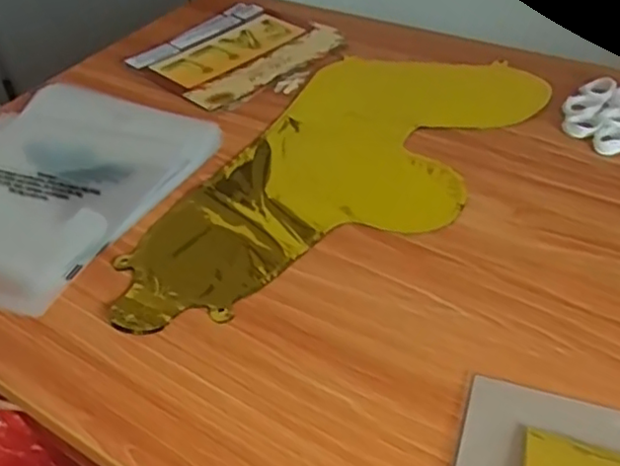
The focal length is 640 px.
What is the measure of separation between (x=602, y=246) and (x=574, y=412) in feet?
0.457

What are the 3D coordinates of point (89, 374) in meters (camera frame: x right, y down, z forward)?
(-0.135, 0.087, 0.393)

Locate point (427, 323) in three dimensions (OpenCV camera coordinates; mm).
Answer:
(74, 57, 403)

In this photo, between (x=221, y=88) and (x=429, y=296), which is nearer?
(x=429, y=296)

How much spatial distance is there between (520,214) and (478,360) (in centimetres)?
14.0

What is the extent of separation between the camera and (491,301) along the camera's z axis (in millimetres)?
413

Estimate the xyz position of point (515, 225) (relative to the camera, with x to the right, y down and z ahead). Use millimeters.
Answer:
(149, -5, 465)

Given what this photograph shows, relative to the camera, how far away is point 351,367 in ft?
1.254

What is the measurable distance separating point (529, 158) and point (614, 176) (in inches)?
2.55

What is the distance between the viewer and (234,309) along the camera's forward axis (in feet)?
1.386

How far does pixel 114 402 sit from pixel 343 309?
150mm

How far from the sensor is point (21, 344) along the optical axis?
406 millimetres

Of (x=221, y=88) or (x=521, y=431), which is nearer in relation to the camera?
(x=521, y=431)

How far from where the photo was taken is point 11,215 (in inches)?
19.34

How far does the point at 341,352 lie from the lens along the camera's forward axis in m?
0.391

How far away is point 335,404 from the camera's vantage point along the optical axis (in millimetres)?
365

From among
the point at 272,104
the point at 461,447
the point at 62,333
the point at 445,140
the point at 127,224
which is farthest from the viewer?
the point at 272,104

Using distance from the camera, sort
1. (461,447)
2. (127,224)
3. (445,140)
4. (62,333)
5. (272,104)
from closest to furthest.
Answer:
(461,447) → (62,333) → (127,224) → (445,140) → (272,104)

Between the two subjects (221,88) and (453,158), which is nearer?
(453,158)

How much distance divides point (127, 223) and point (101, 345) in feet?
0.366

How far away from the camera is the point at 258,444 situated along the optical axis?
13.91 inches

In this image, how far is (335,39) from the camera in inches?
27.27

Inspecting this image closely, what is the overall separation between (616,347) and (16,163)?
483 millimetres
